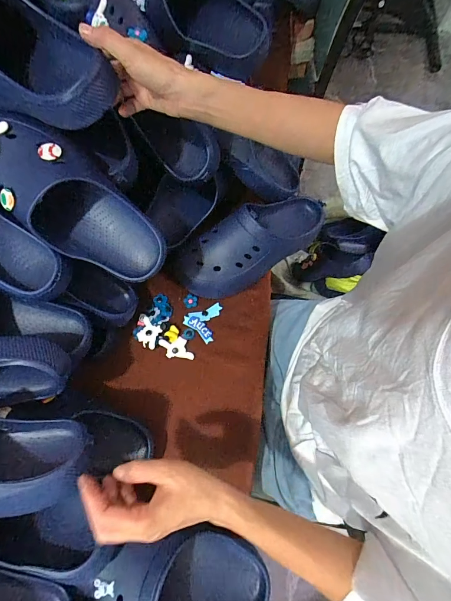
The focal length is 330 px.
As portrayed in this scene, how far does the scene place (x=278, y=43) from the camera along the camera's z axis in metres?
0.92

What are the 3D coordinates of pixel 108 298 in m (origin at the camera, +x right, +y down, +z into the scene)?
(-0.202, -0.003, 0.560)

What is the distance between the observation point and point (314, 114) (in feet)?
1.37

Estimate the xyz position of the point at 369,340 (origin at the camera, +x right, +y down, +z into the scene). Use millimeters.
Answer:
(144, 40, 341)

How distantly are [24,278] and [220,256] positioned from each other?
0.982ft

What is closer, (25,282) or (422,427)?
(422,427)

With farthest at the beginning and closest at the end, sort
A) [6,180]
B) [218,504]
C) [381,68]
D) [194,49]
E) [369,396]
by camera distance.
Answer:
1. [381,68]
2. [194,49]
3. [6,180]
4. [218,504]
5. [369,396]

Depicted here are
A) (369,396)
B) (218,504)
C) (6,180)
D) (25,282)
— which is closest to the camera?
(369,396)

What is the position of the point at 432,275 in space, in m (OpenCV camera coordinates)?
(0.174, -0.021, 0.290)

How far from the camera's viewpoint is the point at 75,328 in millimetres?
497

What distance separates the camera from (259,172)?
1.945ft

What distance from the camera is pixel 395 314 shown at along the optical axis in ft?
1.02

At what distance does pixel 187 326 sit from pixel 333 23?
919 mm

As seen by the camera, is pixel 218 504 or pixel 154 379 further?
pixel 154 379

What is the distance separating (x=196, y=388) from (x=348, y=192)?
380 mm

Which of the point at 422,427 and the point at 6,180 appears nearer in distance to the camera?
the point at 422,427

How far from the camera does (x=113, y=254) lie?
0.46 meters

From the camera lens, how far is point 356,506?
0.38 meters

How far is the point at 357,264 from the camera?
3.365 feet

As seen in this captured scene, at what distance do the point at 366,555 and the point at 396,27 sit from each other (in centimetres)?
232.9

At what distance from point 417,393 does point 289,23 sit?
102.9cm

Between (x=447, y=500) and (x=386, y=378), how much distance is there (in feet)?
0.29

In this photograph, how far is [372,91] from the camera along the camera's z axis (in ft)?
5.72
